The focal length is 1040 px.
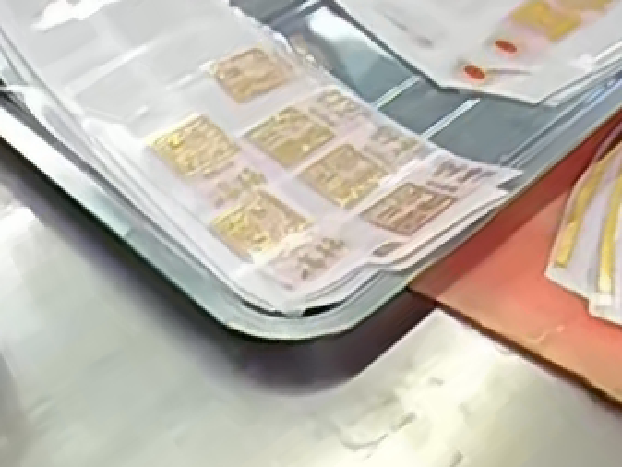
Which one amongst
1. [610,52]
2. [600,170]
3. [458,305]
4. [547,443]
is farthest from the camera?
[610,52]

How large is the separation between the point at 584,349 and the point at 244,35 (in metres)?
0.239

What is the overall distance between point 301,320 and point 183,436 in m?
0.061

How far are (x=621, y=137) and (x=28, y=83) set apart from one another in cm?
28.8

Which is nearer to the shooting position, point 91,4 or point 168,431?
point 168,431

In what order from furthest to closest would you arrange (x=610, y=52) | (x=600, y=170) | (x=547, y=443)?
(x=610, y=52), (x=600, y=170), (x=547, y=443)

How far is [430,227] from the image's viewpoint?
428mm

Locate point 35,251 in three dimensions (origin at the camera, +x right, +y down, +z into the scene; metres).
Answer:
(-0.117, 0.008, 0.443)

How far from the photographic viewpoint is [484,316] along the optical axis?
0.426m

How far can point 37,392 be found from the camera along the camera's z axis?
0.400 metres

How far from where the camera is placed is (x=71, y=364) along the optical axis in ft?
1.342

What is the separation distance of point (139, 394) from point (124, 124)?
0.147m

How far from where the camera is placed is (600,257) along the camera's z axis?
17.32 inches

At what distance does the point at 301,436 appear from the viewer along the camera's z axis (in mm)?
389

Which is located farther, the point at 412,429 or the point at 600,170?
the point at 600,170

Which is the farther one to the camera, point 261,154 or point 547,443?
point 261,154

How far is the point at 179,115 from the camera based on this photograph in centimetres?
50.2

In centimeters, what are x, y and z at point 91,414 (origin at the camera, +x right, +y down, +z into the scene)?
(-8.2, 6.8, 39.4)

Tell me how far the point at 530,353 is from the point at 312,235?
10.0 centimetres

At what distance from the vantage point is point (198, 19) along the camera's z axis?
21.26 inches

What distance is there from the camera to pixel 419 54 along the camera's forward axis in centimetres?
53.7

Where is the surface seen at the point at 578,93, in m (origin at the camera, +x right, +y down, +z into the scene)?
(0.133, -0.070, 0.518)

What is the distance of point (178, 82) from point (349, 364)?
0.182 metres
